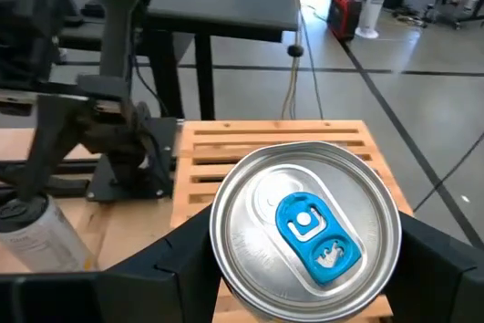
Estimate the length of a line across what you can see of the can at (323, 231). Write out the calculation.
True size ≈ 5.1 cm
Edges: (210, 231), (401, 231)
Size in pixels = 401 - 210 = 191 px
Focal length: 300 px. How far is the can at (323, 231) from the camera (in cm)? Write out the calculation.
Depth = focal length * true size / size in pixels = 300 * 5.1 / 191 = 8.0 cm
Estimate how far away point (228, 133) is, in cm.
38.4
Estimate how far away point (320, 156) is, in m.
0.09
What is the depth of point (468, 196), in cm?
170.1
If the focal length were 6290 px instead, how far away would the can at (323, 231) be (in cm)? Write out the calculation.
Depth = focal length * true size / size in pixels = 6290 * 5.1 / 191 = 168.0 cm
